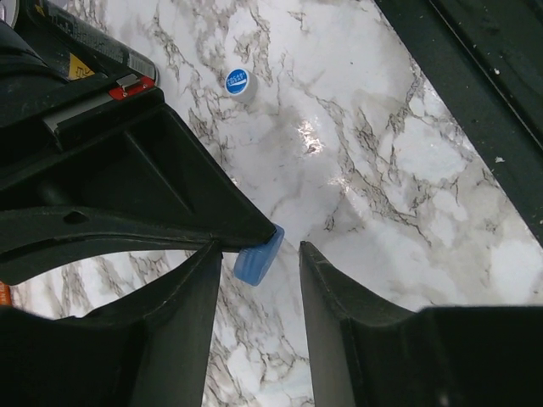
nearer the camera? the point at [128, 193] or the point at [502, 186]
A: the point at [128, 193]
B: the point at [502, 186]

A

The point at [103, 224] vs the point at [303, 209], which is nearer the lens?
A: the point at [303, 209]
B: the point at [103, 224]

B

Say how far the point at [128, 193] is from the point at [384, 148].
A: 15.7 in
B: 8.0 in
C: 11.2 in

B

